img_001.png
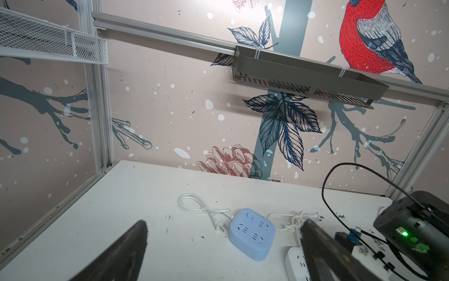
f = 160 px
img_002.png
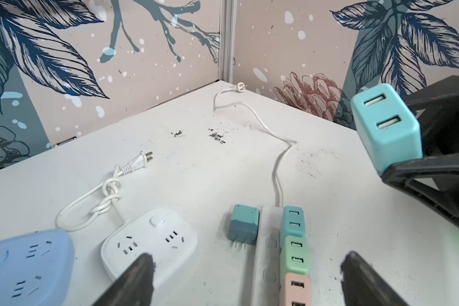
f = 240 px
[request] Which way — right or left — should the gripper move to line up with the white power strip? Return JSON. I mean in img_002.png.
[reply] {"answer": "left"}
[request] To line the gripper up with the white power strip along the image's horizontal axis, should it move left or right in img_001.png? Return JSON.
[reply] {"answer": "right"}
